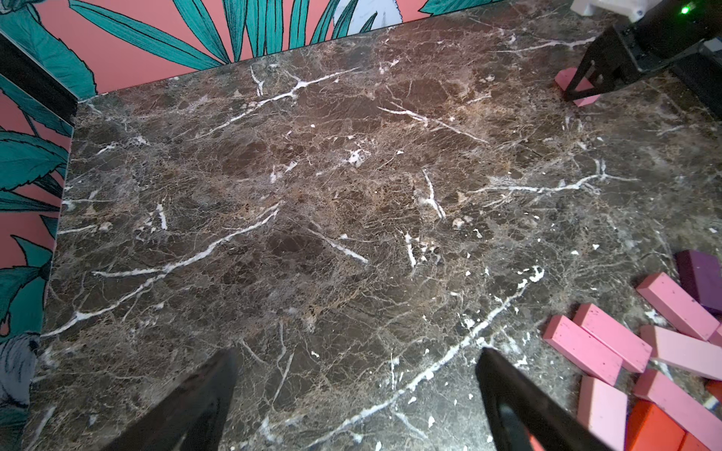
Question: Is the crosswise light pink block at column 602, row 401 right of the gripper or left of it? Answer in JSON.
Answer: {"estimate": "right"}

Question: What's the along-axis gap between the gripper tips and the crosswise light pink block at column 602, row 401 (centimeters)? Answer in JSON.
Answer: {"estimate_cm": 7.4}

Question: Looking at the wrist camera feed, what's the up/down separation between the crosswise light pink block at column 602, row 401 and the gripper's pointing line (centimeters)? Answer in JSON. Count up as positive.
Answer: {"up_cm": -15.8}

